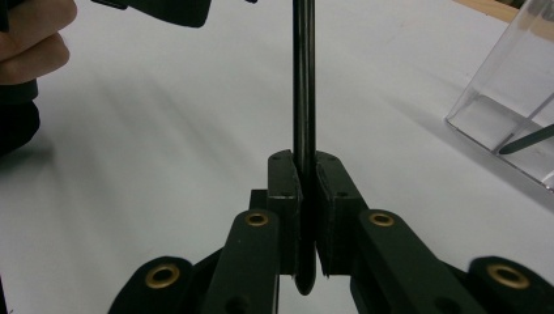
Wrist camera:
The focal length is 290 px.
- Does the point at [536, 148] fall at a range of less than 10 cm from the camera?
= No
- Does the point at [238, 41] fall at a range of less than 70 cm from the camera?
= Yes
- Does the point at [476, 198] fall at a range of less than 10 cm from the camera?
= No
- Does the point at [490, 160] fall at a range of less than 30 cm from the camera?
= Yes
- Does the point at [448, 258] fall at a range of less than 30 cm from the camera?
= Yes
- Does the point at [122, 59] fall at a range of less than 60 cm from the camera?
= Yes
